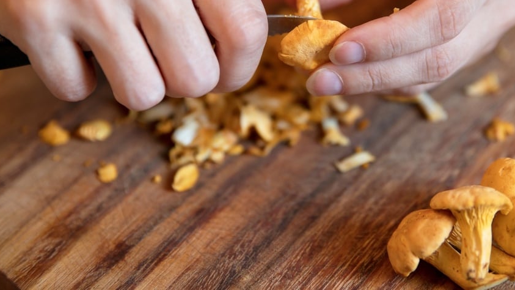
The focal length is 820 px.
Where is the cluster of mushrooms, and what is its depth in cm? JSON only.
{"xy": [480, 230], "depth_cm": 29.7}
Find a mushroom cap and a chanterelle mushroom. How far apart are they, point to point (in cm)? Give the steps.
Mushroom cap: pixel (471, 199), depth ~ 29.2 cm
Chanterelle mushroom: pixel (430, 247), depth ~ 29.5 cm
Offset across the image ~ 2.2 cm
Depth offset = 29.5 - 29.2 = 0.3 cm
Total distance = sqrt(offset across the image**2 + depth offset**2) = sqrt(2.2**2 + 0.3**2) = 2.2 cm
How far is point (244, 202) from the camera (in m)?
0.36
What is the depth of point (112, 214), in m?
0.35
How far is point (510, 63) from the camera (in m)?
0.42
